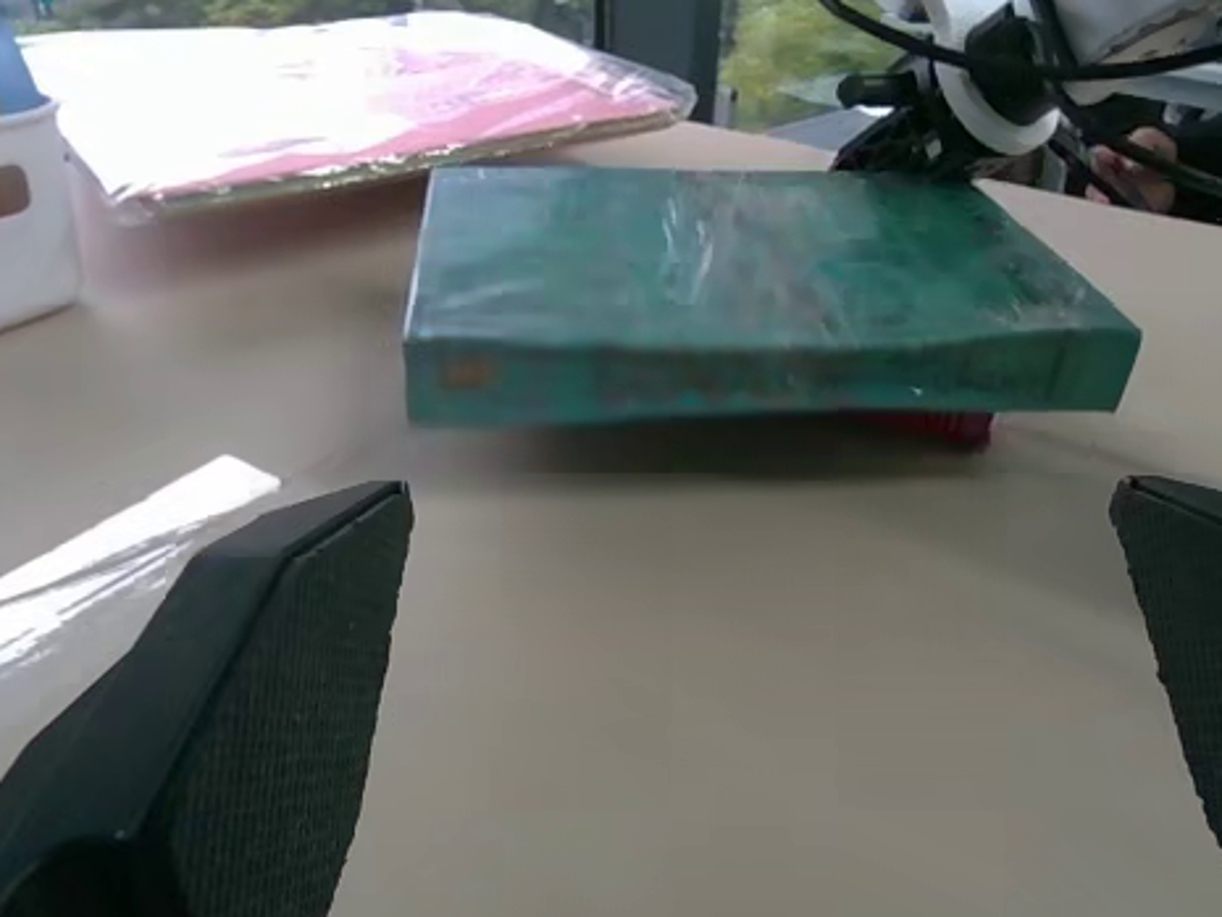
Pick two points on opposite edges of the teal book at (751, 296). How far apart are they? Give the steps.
True size ≈ 22.4 cm
Edges: (411, 296), (1102, 296)
Apparent size = 1102 − 411 = 691 px
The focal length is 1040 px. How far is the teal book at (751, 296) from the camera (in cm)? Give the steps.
Depth = focal length × true size / apparent size = 1040 × 22.4 / 691 = 33.7 cm
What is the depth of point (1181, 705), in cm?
8.9
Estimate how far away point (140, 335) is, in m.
0.406
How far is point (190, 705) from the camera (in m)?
0.062
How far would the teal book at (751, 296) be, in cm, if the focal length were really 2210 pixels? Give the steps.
Depth = focal length × true size / apparent size = 2210 × 22.4 / 691 = 71.6 cm
